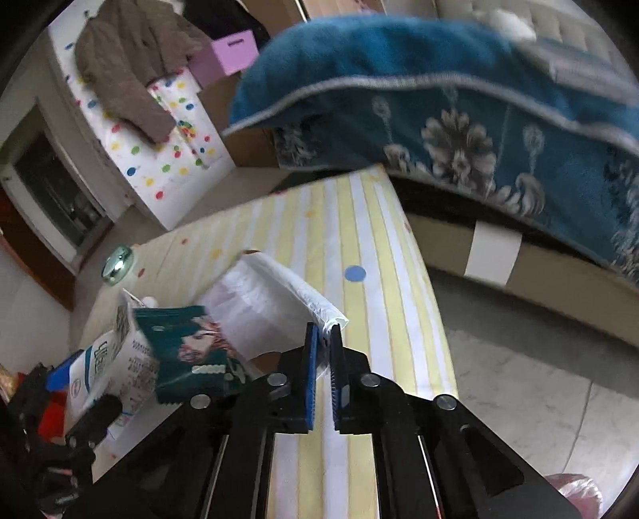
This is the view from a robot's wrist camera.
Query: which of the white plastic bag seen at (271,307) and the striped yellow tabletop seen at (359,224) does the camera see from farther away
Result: striped yellow tabletop
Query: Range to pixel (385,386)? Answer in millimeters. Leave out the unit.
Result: 73
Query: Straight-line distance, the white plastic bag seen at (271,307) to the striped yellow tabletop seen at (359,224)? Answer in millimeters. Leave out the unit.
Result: 99
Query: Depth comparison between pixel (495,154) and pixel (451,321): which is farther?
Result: pixel (451,321)
